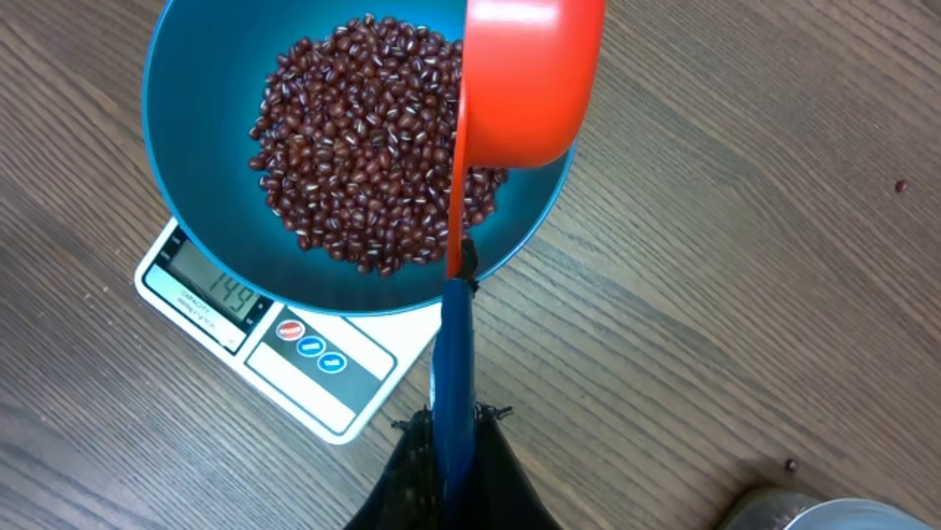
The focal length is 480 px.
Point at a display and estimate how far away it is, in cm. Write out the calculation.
Pixel: (233, 299)
Edge pixels: (176, 253), (248, 309)
Size in pixels = sqrt((248 - 176)^2 + (309 - 253)^2) = 91 px
Real size: about 5.0 cm
Distance = focal length * real size / size in pixels = 480 * 5.0 / 91 = 26.4 cm
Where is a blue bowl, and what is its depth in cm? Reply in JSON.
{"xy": [221, 39], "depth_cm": 20.5}
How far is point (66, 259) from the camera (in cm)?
27.4
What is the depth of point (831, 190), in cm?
28.4
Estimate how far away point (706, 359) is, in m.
0.277
